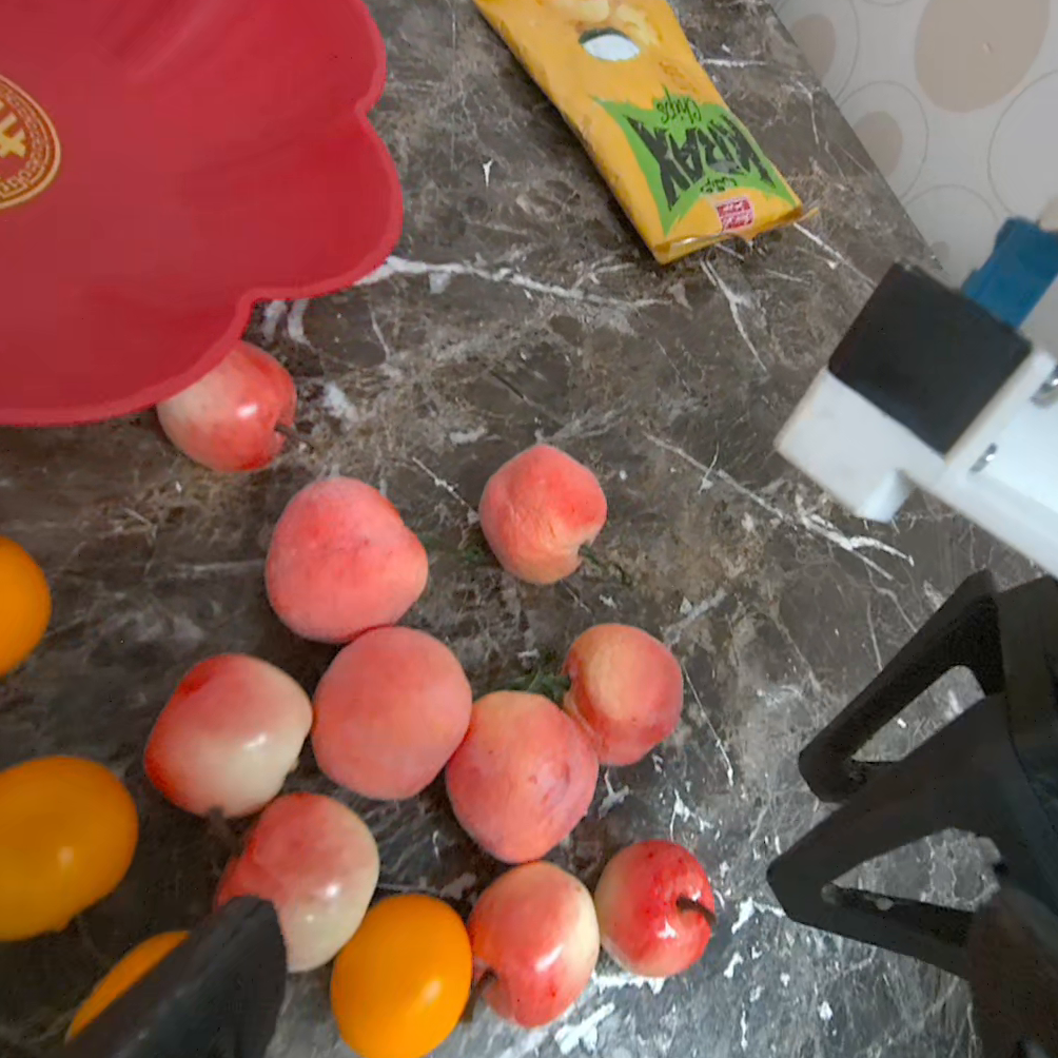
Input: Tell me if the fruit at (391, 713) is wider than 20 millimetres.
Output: Yes
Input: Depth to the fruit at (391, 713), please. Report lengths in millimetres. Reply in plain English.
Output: The fruit at (391, 713) sits 176 millimetres from the camera.
